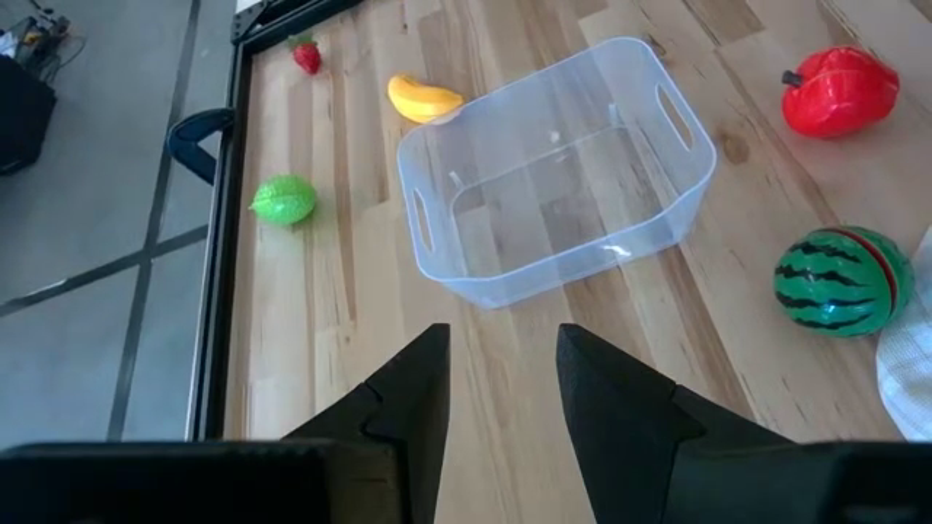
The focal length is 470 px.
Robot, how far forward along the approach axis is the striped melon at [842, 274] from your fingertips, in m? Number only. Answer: 0.136
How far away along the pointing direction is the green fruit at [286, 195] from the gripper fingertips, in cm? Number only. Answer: 34.9
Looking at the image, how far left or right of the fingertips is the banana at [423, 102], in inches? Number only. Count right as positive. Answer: -2.3
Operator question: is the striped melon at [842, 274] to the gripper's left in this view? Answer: no
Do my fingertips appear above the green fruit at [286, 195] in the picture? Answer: no
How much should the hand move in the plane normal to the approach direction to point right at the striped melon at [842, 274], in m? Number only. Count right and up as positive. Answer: (0.187, -0.033)
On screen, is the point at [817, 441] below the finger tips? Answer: yes
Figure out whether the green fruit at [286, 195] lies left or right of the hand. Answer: left
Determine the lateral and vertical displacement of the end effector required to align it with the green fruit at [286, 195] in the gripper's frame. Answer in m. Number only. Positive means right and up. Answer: (-0.187, -0.035)
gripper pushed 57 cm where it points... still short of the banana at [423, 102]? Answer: no
